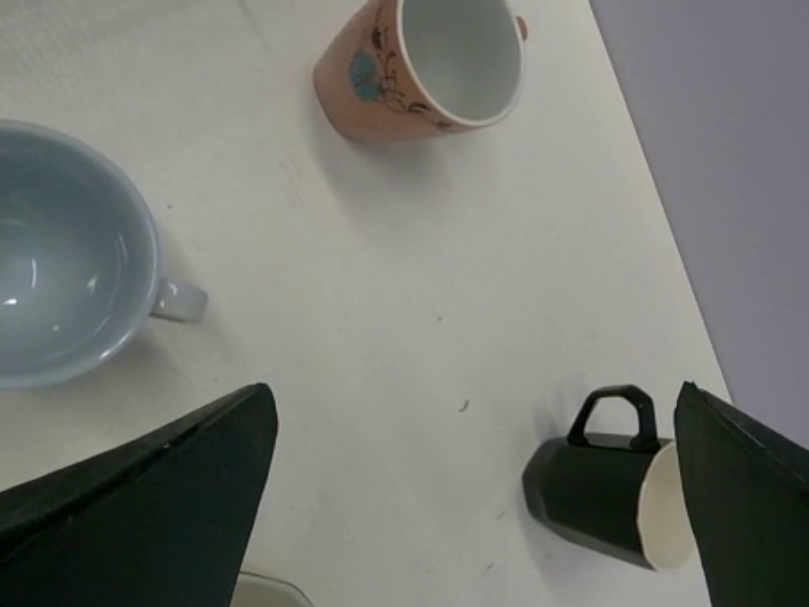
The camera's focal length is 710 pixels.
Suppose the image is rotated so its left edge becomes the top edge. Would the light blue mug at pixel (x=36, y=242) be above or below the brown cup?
above
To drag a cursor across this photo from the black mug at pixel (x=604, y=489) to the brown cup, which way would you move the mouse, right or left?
left
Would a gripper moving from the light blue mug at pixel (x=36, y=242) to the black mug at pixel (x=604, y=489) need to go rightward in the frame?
yes
